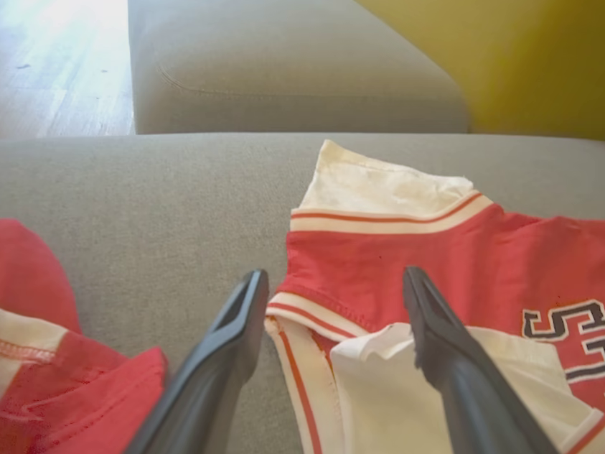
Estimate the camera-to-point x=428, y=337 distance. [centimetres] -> Roughly 7.8 cm
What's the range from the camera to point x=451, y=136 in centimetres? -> Roughly 42.4 cm
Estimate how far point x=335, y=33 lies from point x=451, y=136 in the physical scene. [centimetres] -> Roughly 37.8 cm
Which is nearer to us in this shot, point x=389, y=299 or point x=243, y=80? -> Point x=389, y=299
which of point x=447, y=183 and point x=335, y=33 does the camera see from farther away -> Point x=335, y=33
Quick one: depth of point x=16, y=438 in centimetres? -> Roughly 11.3 cm
